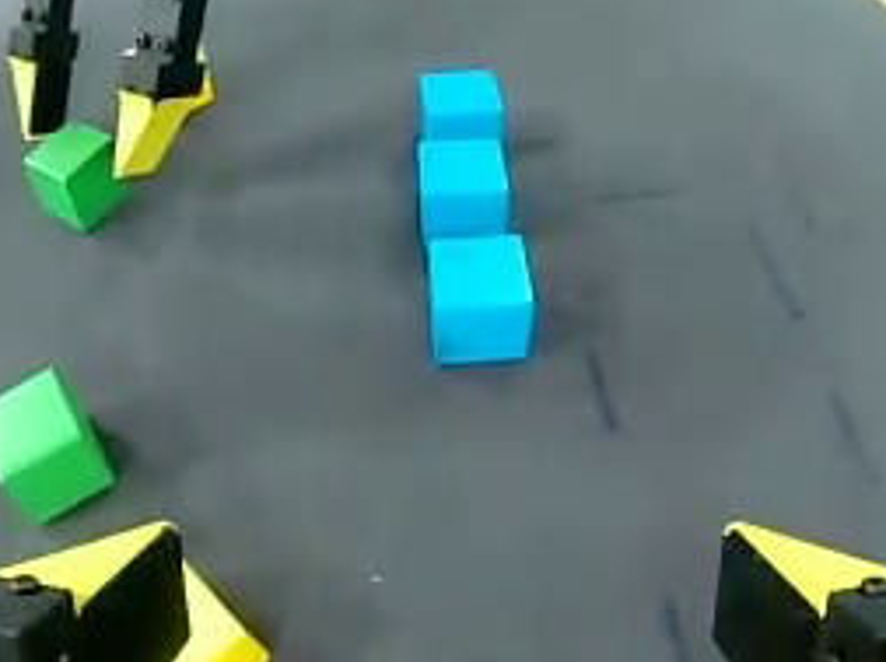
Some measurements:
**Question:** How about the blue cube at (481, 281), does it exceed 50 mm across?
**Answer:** No.

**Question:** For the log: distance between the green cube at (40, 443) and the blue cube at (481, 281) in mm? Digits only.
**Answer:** 140

